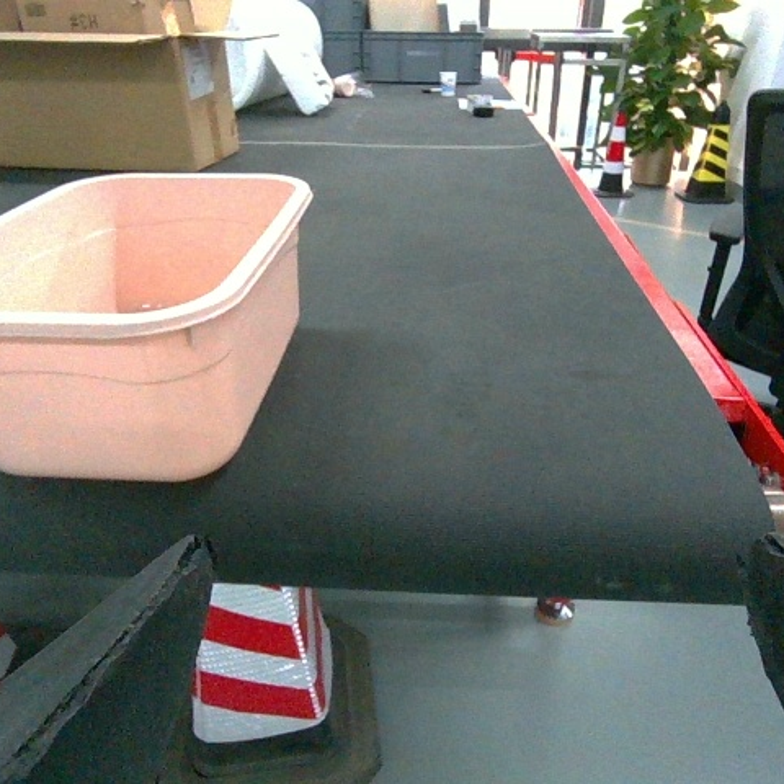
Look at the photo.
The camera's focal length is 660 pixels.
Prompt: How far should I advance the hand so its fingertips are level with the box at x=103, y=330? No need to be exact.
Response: Approx. 10 in

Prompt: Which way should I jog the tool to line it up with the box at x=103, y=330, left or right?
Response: Left

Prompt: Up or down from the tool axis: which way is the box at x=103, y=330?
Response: Down

